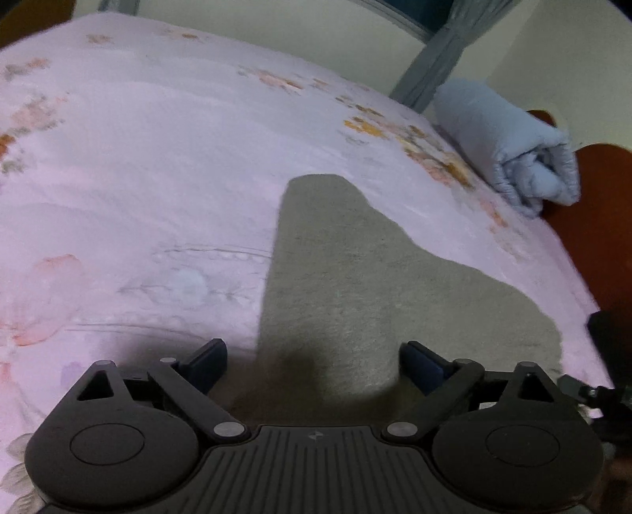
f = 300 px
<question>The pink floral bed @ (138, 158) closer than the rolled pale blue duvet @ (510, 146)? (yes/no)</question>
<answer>Yes</answer>
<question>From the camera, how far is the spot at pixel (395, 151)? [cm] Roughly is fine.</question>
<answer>48 cm from the camera.</answer>
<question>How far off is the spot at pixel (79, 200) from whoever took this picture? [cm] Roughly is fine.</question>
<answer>It's 15 cm away.</answer>
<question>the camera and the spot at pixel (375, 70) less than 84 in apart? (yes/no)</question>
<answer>Yes</answer>
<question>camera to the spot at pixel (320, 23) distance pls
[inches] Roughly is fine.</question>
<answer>I'd say 42 in.</answer>
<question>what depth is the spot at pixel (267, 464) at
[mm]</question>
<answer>50 mm, roughly.</answer>
